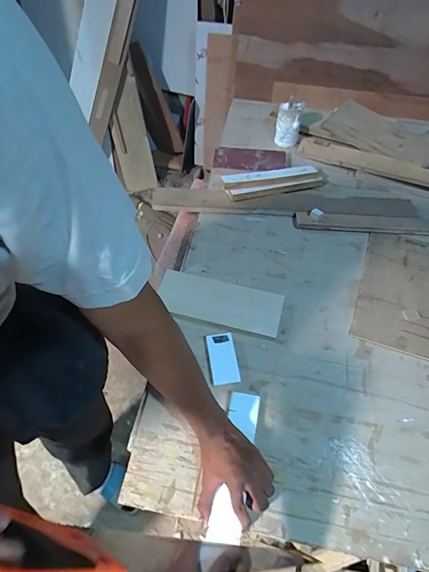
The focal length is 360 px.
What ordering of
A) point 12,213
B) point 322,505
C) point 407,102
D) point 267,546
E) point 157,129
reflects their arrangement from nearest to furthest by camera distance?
point 12,213
point 322,505
point 267,546
point 407,102
point 157,129

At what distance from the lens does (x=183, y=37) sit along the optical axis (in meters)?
1.44

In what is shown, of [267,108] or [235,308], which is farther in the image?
[267,108]

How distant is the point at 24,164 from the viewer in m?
0.19

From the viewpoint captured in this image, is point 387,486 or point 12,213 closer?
point 12,213

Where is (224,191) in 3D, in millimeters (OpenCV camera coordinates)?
(23, -227, 863)

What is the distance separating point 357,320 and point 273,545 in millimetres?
755

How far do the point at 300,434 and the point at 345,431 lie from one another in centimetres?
7.5

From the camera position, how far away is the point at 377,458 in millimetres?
571

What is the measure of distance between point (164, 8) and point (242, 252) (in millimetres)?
1225

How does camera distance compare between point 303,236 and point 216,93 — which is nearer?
point 303,236

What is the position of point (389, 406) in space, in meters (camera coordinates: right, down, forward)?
(0.301, 0.206, 0.615)

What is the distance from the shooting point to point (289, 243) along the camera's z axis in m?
0.80

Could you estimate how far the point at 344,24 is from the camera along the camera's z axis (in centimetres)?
123.1

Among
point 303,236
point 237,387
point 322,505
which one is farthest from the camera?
point 303,236

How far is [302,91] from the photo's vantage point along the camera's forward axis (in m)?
1.34

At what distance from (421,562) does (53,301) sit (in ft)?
2.03

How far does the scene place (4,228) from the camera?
0.21 metres

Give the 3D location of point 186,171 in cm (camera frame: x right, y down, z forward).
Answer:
(-14.5, -60.4, 188.2)

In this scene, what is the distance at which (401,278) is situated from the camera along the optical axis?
747mm

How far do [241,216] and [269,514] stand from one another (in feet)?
1.93

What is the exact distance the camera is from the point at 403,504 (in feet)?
1.76

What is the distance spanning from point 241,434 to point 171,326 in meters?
0.26
